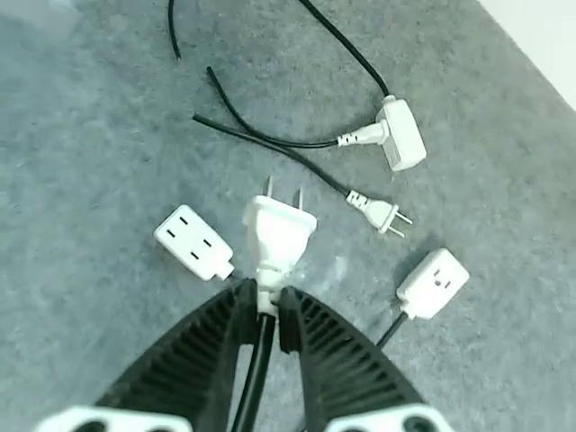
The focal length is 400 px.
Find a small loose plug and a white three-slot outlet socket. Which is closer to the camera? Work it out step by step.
Small loose plug: at (382, 215), depth: about 31.3 cm
White three-slot outlet socket: at (193, 241), depth: about 27.5 cm
Compare the depths: 27.5 < 31.3
Closer: white three-slot outlet socket
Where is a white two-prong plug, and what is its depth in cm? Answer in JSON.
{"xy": [280, 232], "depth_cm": 13.9}
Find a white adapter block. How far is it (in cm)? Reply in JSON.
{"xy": [402, 135], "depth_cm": 30.4}
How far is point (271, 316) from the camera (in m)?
0.128
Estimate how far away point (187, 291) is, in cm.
28.8
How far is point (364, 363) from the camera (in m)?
0.092
